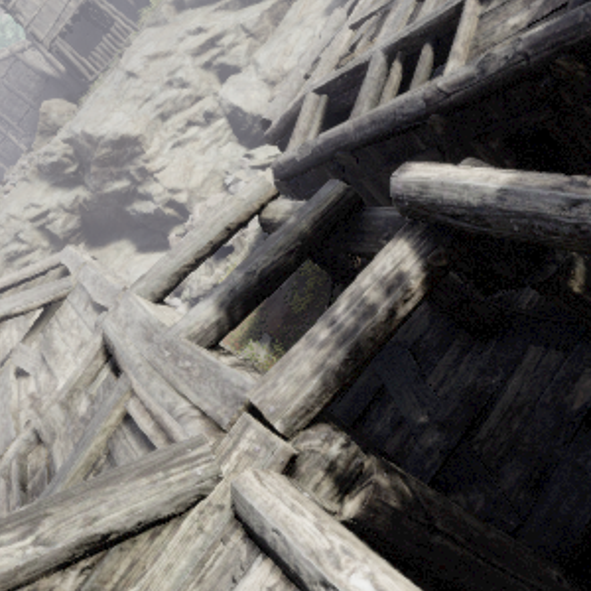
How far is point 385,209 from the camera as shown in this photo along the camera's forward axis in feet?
21.3

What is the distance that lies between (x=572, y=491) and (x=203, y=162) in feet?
65.3

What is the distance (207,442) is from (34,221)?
2373 cm

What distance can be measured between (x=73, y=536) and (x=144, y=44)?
82.3 feet

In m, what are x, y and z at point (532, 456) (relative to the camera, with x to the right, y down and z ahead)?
(2.17, 1.49, 6.25)

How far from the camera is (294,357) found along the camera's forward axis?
430 cm

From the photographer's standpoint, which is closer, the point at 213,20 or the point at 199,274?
the point at 199,274

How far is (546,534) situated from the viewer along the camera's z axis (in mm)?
5668

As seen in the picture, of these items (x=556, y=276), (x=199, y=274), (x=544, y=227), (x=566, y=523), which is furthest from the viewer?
(x=199, y=274)

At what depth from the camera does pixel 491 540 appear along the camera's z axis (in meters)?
4.67

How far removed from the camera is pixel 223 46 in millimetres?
24493

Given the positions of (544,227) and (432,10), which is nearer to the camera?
(544,227)

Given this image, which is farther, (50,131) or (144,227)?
(50,131)

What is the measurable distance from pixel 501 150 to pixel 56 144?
19.7 metres

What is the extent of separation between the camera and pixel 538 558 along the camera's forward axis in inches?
193

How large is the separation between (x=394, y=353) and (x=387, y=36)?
282 inches

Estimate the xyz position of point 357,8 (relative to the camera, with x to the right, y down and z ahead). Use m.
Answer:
(1.40, -6.92, 15.41)

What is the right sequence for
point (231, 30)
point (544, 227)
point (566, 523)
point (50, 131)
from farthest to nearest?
1. point (50, 131)
2. point (231, 30)
3. point (566, 523)
4. point (544, 227)

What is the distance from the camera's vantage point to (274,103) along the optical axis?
16.4 m

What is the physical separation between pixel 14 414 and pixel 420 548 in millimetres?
6962

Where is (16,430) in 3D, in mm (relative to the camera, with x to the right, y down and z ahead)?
(-3883, 1864, 8326)

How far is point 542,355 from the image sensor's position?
689 cm

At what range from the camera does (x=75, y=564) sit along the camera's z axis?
3.63 metres
